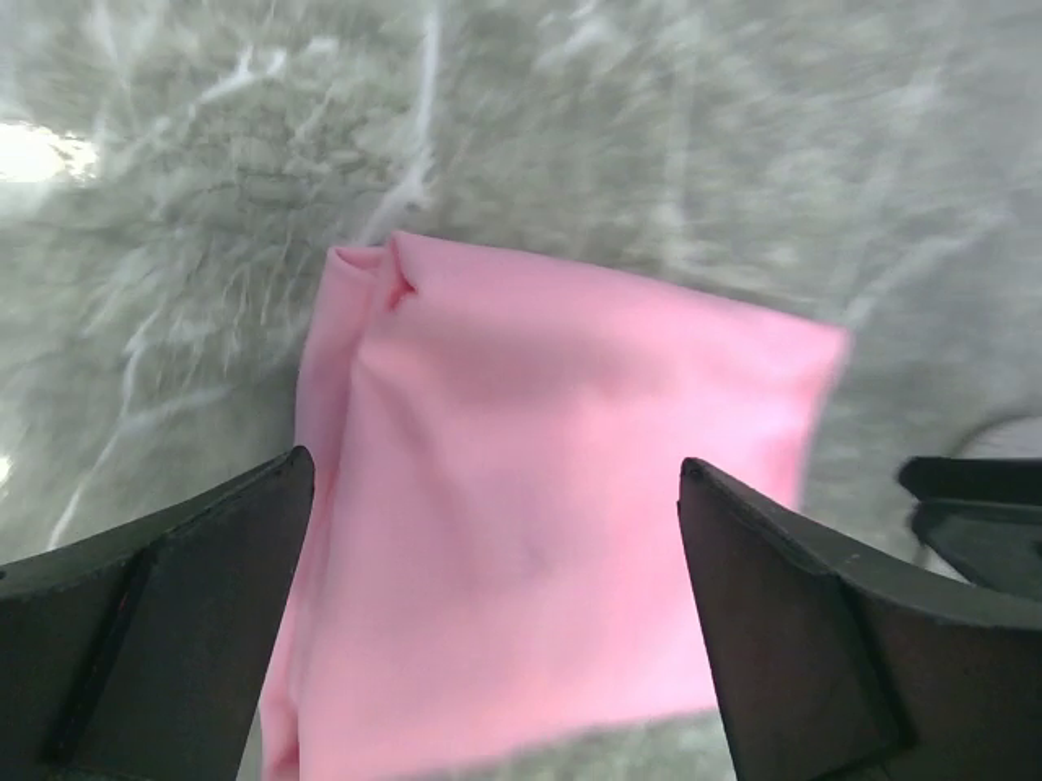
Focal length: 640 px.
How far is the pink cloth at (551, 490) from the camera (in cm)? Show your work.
Physical size ≈ 17.6 cm
Endpoints: (509, 751), (588, 266)
Size in pixels = √((588 − 509)² + (751 − 266)²) = 491 px
Distance = focal length × physical size / size in pixels = 640 × 17.6 / 491 = 22.9 cm
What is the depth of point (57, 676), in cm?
6.9
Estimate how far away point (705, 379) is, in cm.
26.3
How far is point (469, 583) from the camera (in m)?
0.219
